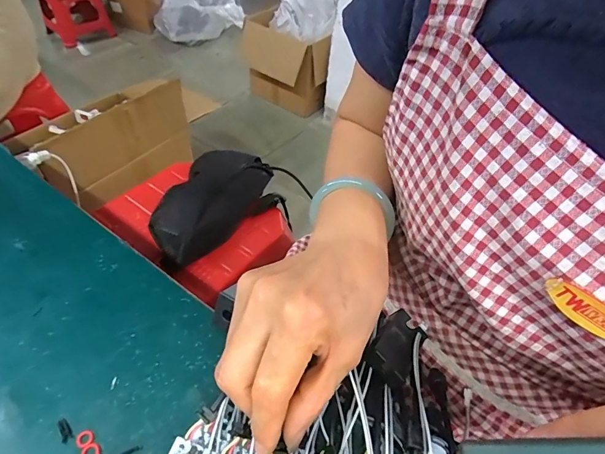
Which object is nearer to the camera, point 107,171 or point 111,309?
point 111,309

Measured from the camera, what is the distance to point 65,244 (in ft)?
1.08

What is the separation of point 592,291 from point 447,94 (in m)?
0.13

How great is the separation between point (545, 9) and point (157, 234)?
1.792ft

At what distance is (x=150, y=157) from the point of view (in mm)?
989

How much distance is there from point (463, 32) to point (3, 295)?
363 mm

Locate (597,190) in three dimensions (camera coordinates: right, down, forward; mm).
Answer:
(141, -17, 182)

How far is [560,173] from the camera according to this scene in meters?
0.19

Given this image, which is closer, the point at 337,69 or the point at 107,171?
the point at 107,171

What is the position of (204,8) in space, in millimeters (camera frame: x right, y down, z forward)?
(-498, -1102, 1926)

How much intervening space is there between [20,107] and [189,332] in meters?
1.06

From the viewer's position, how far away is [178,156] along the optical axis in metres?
1.07

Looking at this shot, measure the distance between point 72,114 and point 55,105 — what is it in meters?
0.09

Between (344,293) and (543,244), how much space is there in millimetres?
105

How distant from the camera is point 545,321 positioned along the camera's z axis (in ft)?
0.71

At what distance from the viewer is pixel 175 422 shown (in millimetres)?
243

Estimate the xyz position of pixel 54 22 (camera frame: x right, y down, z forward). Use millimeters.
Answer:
(-1399, -1153, 2148)

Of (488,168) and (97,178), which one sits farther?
(97,178)

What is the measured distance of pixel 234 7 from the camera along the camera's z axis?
6.503ft

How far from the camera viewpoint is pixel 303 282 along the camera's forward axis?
0.19 metres

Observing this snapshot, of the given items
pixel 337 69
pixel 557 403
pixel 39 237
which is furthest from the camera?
pixel 337 69

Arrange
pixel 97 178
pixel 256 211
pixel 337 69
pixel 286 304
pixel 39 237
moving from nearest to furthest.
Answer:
pixel 286 304 < pixel 39 237 < pixel 256 211 < pixel 97 178 < pixel 337 69

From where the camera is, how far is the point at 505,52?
19.0cm
